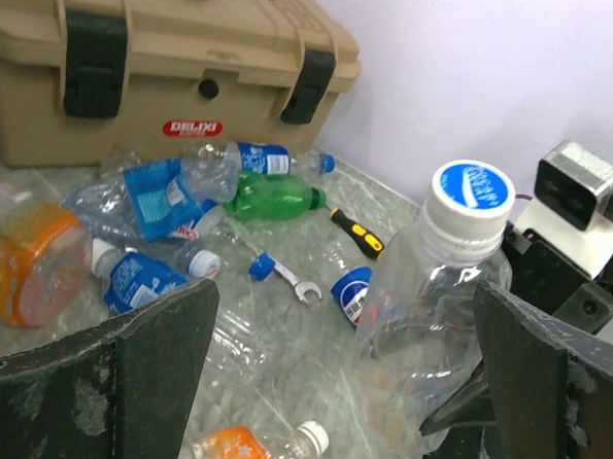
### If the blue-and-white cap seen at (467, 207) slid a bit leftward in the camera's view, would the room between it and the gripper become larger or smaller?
Smaller.

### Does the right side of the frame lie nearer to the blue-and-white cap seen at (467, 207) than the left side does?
Yes.

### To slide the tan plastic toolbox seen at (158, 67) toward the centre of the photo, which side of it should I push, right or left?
Left.

